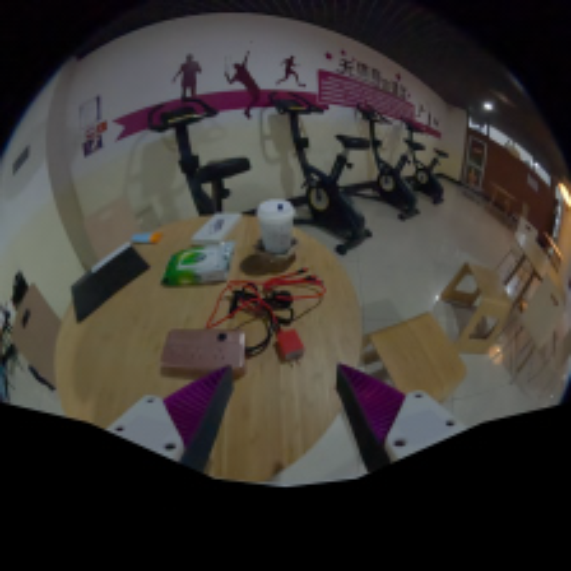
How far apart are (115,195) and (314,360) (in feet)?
7.00

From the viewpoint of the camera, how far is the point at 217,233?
0.68 metres

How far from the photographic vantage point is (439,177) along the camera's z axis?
5016 mm

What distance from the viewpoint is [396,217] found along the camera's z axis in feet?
8.47

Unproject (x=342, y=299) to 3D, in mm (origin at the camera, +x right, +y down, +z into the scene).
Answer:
(129, 33, 495)

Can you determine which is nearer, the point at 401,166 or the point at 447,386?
the point at 447,386

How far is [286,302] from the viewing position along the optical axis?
1.499 feet

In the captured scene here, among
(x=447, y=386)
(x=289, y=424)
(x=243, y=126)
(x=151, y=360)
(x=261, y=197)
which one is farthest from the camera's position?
(x=261, y=197)

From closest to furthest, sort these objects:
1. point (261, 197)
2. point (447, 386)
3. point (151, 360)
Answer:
point (151, 360), point (447, 386), point (261, 197)

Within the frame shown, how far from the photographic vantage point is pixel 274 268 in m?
0.58

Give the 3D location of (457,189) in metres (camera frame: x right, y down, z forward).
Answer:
(4.747, -2.621, 4.305)

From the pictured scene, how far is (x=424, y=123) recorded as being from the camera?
321.7 centimetres

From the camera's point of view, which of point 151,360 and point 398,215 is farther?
point 398,215

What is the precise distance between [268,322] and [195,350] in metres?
0.16

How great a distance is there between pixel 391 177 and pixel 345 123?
3.146 feet

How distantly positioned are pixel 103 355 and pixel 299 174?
106.57 inches

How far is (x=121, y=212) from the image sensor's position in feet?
3.75

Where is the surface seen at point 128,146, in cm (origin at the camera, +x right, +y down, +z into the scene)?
(-135.4, -118.9, 124.2)

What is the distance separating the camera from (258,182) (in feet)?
7.56

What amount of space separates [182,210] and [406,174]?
13.403 feet

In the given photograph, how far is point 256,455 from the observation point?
0.26m

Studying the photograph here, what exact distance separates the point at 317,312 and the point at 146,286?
464 mm

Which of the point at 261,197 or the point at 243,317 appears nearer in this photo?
the point at 243,317
